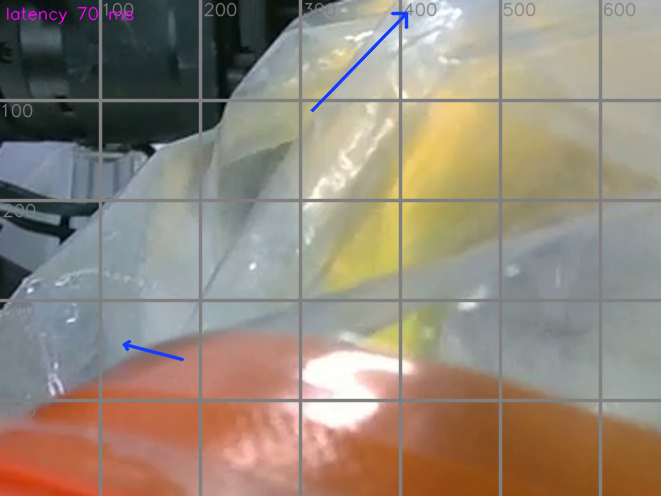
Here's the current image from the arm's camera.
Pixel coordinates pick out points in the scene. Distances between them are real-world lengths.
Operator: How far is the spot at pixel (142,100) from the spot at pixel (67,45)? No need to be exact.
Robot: 24 mm
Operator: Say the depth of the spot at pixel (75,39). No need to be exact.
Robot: 223 mm
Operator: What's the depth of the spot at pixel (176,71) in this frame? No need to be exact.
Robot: 219 mm
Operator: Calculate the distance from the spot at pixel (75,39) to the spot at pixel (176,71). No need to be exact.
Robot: 29 mm
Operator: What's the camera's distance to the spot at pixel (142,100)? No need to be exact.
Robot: 225 mm
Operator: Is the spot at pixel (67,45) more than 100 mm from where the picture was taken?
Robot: yes
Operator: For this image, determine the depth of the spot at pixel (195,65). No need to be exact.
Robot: 211 mm
